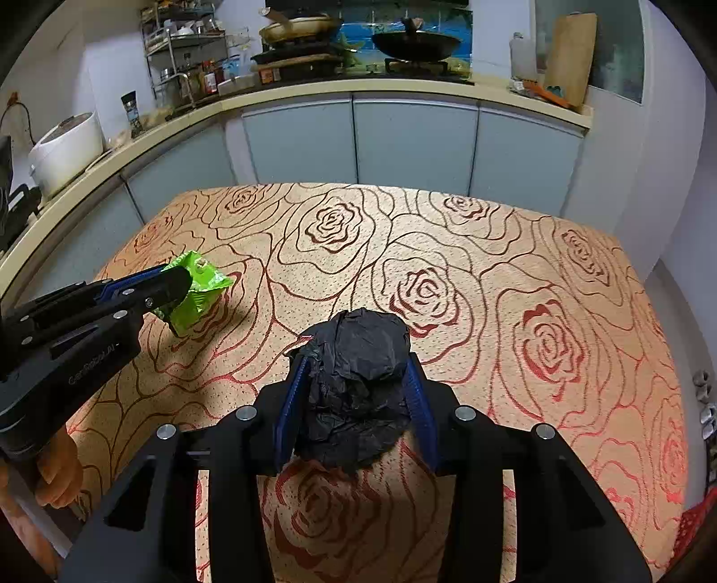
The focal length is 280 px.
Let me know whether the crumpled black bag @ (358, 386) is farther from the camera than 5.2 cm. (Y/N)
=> Y
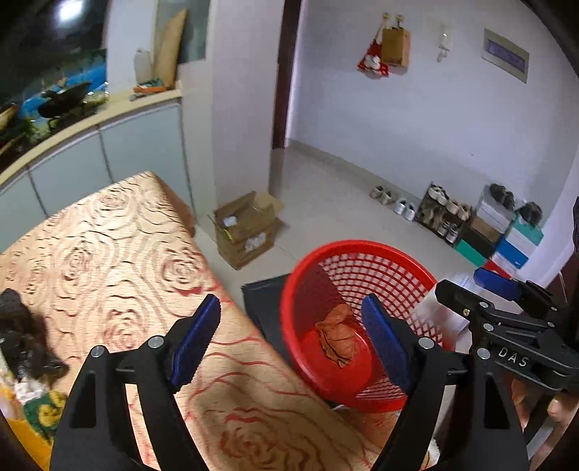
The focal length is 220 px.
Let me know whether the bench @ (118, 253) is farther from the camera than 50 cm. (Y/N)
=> N
